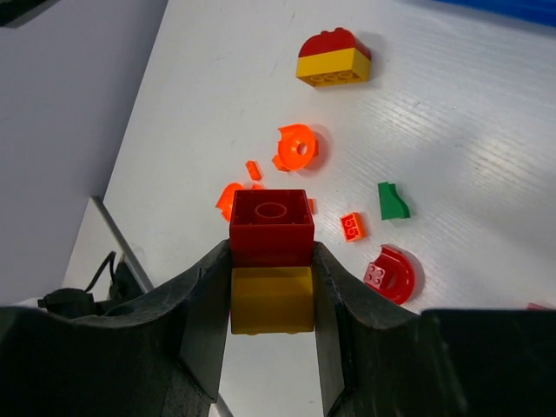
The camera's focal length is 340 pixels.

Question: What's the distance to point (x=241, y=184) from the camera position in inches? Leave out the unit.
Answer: 16.3

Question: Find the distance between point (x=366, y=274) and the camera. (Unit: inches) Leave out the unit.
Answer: 11.4

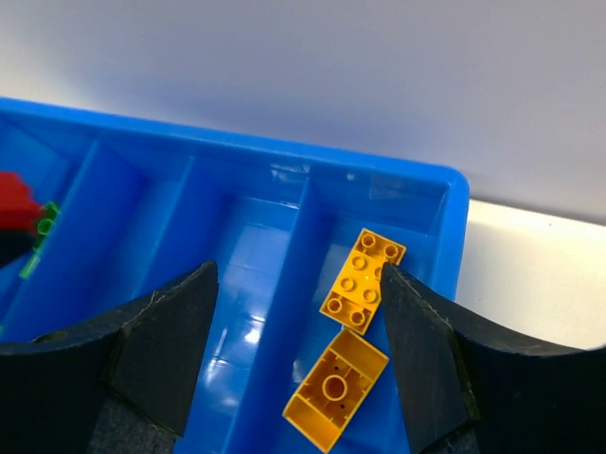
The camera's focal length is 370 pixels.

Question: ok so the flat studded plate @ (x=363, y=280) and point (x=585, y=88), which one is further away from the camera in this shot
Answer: flat studded plate @ (x=363, y=280)

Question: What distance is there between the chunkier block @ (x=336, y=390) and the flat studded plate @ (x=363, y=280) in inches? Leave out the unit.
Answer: 2.7

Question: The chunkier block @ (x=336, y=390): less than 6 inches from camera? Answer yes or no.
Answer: no

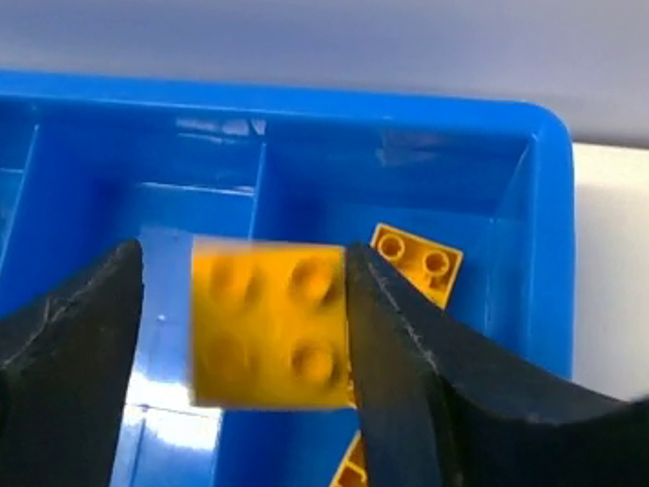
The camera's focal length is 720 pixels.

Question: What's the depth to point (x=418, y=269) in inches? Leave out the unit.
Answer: 10.1

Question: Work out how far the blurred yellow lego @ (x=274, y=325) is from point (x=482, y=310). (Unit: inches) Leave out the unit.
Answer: 5.6

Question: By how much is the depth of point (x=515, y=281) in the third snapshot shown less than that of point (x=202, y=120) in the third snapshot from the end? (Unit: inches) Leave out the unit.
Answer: 10.5

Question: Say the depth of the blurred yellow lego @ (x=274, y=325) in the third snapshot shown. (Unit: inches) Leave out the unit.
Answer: 5.6

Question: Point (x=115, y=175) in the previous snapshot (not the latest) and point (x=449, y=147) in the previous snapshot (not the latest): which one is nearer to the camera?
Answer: point (x=449, y=147) in the previous snapshot (not the latest)

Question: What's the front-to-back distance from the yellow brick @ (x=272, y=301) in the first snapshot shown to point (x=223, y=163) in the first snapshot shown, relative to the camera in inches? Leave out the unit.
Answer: 12.7

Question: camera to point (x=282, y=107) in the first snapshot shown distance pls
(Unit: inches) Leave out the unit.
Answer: 15.2

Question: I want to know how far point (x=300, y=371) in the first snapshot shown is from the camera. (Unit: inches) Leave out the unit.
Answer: 13.8

